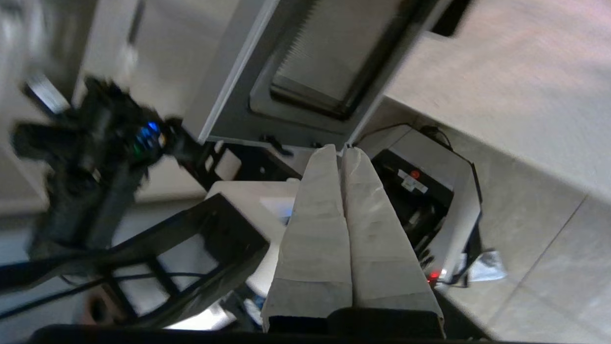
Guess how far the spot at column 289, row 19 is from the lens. 243 mm.
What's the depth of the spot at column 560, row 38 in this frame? 353 mm.
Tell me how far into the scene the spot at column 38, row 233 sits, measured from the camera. 515 mm.
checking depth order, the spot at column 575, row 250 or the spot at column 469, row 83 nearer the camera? The spot at column 469, row 83.
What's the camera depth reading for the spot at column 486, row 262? 1073 mm.
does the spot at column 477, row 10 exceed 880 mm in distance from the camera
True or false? False.
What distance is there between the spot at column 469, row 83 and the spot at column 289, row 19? 271 mm.
